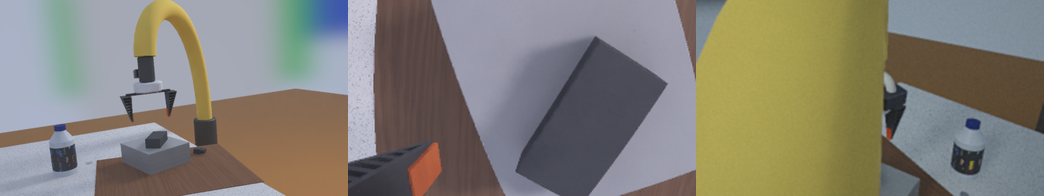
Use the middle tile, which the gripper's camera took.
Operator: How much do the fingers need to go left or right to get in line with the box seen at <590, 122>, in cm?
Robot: 1.0 cm to the right
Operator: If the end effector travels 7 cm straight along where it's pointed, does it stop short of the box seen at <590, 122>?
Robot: no
